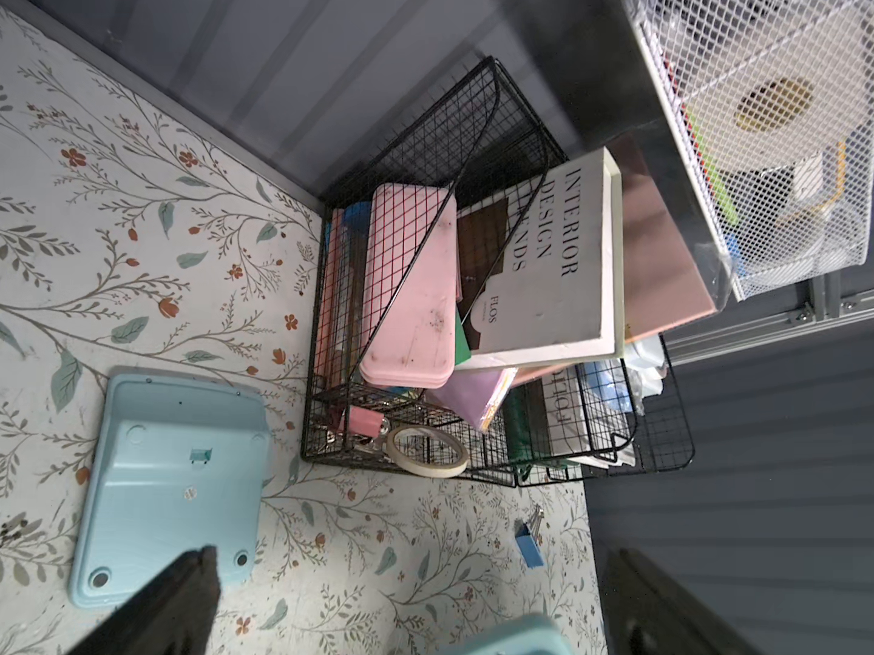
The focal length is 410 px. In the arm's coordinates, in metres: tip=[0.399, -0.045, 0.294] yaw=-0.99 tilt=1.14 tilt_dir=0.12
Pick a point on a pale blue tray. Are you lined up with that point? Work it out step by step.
Pale blue tray: pixel (184, 438)
Going straight down, the gripper lands at: (116, 569)
Error right in the picture ≈ 0.016 m
Error up in the picture ≈ 0.078 m
Picture right, in the arm's axes = (cos(yaw), sin(yaw)) = (cos(-0.99), sin(-0.99)) = (0.549, -0.836)
Picture up, in the arm's axes = (-sin(yaw), cos(yaw)) = (0.836, 0.549)
Move = error right * picture right + error up * picture up = 0.016 * (0.549, -0.836) + 0.078 * (0.836, 0.549) = (0.074, 0.029) m
New position = tip + move = (0.399, -0.045) + (0.074, 0.029) = (0.473, -0.016) m
Distance to move = sqrt(0.074^2 + 0.029^2) = 0.079 m
Lined up (within 0.02 m)? 0.079 >= 0.02, so no
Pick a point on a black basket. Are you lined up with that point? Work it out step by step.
Black basket: pixel (476, 147)
Going straight down, the gripper lands at: (116, 569)
Error right in the picture ≈ 0.196 m
Error up in the picture ≈ 0.384 m
Picture right, in the arm's axes = (cos(yaw), sin(yaw)) = (cos(-0.99), sin(-0.99)) = (0.549, -0.836)
Picture up, in the arm's axes = (-sin(yaw), cos(yaw)) = (0.836, 0.549)
Move = error right * picture right + error up * picture up = 0.196 * (0.549, -0.836) + 0.384 * (0.836, 0.549) = (0.429, 0.047) m
New position = tip + move = (0.399, -0.045) + (0.429, 0.047) = (0.828, 0.002) m
Distance to move = sqrt(0.429^2 + 0.047^2) = 0.432 m
Lined up (within 0.02 m)? 0.432 >= 0.02, so no
